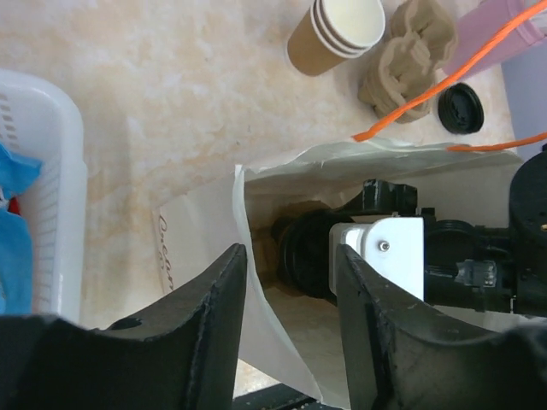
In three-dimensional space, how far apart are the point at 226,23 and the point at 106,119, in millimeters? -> 201 millimeters
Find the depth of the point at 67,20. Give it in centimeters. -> 39.1 centimeters
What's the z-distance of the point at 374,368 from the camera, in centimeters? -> 7.9 centimeters
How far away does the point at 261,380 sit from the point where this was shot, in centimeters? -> 42.7 centimeters
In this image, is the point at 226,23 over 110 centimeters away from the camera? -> No
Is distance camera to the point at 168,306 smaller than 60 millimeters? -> No
